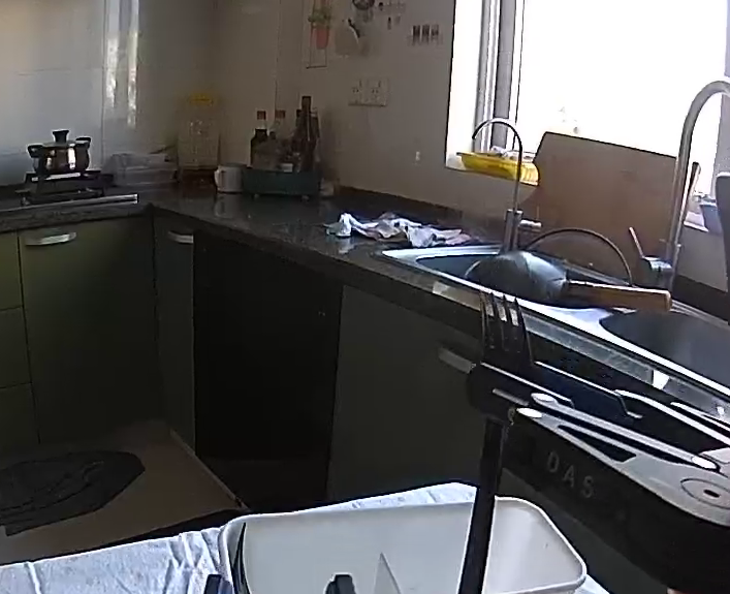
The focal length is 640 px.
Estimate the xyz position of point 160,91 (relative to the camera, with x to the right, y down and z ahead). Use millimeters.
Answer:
(-739, -814, 2262)

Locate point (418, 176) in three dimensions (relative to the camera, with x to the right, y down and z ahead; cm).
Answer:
(15.3, -34.0, 175.7)

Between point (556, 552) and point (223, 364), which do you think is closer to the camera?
point (556, 552)

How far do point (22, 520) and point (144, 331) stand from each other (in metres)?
0.68

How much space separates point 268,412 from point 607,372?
86.8 centimetres

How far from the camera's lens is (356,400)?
1.15 metres

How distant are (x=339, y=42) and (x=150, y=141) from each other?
0.83 metres

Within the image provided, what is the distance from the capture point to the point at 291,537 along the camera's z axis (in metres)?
0.25

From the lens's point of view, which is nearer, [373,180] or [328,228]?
[328,228]

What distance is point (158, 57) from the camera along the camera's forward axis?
2.22m

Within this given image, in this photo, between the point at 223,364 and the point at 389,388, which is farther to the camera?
the point at 223,364

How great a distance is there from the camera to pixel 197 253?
158.3 cm

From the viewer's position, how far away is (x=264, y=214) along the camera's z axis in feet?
5.21

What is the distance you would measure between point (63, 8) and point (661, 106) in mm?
1899

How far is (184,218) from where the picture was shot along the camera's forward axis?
160.0 cm

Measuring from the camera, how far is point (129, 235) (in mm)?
1755

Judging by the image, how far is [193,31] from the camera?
2.28m

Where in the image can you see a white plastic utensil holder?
[402, 592]
